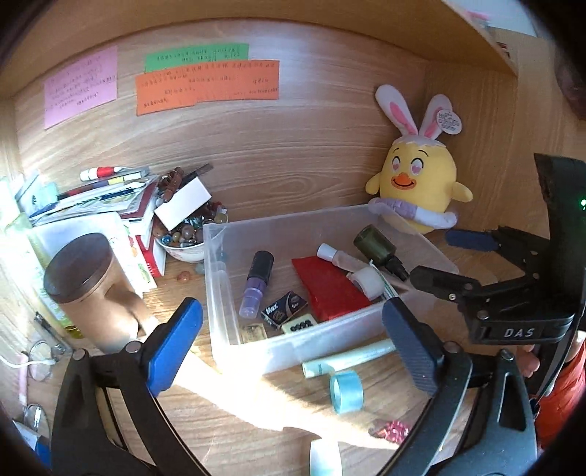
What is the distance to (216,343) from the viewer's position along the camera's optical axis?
13.6 cm

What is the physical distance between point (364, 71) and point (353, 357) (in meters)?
0.43

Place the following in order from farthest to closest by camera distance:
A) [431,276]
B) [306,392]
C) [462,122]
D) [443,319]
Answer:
[462,122]
[443,319]
[306,392]
[431,276]

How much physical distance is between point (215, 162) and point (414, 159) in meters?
0.32

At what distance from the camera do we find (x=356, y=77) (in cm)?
30.4

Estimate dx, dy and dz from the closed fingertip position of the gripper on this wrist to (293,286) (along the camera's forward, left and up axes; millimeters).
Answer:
(153, -3, -28)

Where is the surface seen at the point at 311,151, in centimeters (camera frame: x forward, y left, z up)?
(36.4, -3.2, 14.6)

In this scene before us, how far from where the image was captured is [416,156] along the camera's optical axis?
1.032ft

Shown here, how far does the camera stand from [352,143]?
380 mm

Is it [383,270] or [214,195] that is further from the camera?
[214,195]

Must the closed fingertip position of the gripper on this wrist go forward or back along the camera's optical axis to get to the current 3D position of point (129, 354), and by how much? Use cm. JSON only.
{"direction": "back", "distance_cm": 7.1}

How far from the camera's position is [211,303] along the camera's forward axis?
0.17 meters

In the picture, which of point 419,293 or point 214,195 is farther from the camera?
point 214,195

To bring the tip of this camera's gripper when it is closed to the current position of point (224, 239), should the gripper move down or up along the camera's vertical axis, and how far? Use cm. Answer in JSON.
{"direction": "up", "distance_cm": 3.2}

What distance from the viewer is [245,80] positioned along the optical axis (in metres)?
0.26

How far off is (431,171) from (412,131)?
99 mm

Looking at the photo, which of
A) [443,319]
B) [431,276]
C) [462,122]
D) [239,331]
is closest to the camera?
[431,276]

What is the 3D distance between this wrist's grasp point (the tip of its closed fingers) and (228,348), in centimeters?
6.0

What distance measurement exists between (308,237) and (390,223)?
4.92 inches

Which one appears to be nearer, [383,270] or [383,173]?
[383,270]

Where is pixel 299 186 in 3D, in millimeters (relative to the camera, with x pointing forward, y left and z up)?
(394, -12, 90)

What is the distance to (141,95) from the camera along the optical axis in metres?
0.21

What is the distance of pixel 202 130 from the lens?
11.09 inches

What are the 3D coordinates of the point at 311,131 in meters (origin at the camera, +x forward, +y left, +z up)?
(0.343, -0.033, 0.175)

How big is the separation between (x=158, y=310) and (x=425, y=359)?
282 millimetres

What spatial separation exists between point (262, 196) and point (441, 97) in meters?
0.40

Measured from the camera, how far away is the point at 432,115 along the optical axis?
31.7cm
